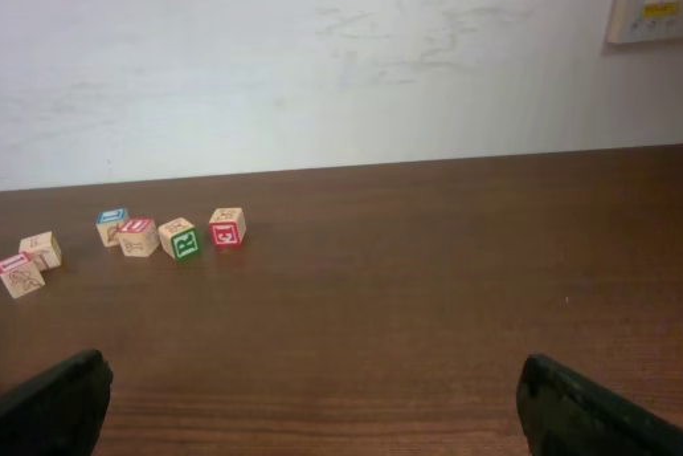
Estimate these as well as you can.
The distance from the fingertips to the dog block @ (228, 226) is 0.372 m.
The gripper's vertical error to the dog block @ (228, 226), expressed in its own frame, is 0.128 m down.
